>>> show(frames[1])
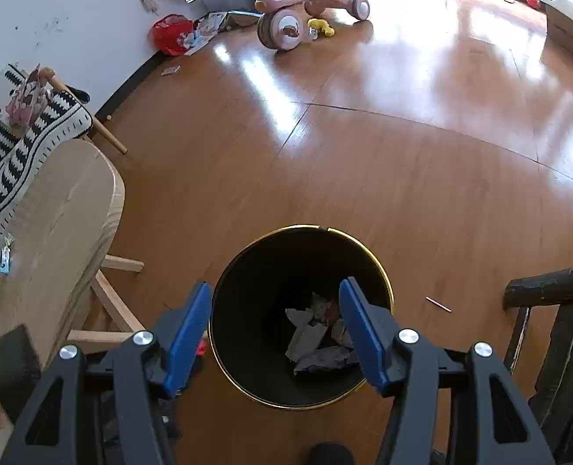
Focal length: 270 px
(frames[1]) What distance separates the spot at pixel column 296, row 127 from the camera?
The spot at pixel column 296, row 127 sits about 0.835 meters away.
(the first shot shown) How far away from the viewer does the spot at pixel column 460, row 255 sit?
Looks like 0.511 meters.
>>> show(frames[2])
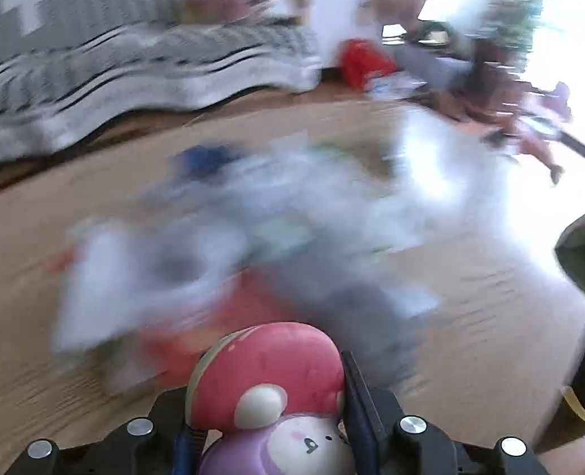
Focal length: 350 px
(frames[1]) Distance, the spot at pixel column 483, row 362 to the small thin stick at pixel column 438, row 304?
I get 0.507 meters.
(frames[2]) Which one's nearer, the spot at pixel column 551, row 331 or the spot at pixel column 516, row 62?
The spot at pixel column 551, row 331 is nearer.
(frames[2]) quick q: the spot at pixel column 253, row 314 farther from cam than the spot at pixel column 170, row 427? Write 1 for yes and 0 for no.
1
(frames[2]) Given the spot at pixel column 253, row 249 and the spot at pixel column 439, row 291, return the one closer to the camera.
Going with the spot at pixel column 253, row 249.
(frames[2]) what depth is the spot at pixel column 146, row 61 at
0.791 meters.
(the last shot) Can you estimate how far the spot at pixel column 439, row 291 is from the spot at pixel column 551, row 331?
Roughly 0.132 meters.
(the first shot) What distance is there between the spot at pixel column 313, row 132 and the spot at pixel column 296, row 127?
About 0.068 meters apart.
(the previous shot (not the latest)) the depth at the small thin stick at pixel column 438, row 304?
Approximately 0.484 meters.
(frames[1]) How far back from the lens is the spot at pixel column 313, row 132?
0.802 meters.
